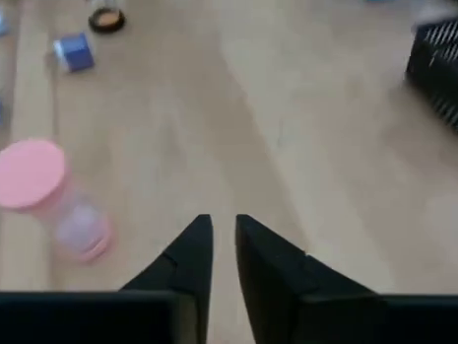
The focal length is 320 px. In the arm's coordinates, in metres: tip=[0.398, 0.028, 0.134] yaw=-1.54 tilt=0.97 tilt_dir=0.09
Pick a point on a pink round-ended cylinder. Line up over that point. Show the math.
Pink round-ended cylinder: pixel (29, 185)
Where the gripper would land: (225, 309)
Offset right in the picture ≈ -0.098 m
Offset up in the picture ≈ 0.040 m
Picture right, in the arm's axes = (cos(yaw), sin(yaw)) = (cos(-1.54), sin(-1.54)) = (0.031, -1.000)
Picture up, in the arm's axes = (-sin(yaw), cos(yaw)) = (1.000, 0.031)
Move = offset right × picture right + offset up × picture up = -0.098 × (0.031, -1.000) + 0.040 × (1.000, 0.031) = (0.037, 0.099) m
Target = tip + move = (0.398, 0.028) + (0.037, 0.099) = (0.435, 0.127) m
Length of the move = √(0.037² + 0.099²) = 0.106 m
Already lined up (within 0.02 m)? 0.106 ≥ 0.02, so no
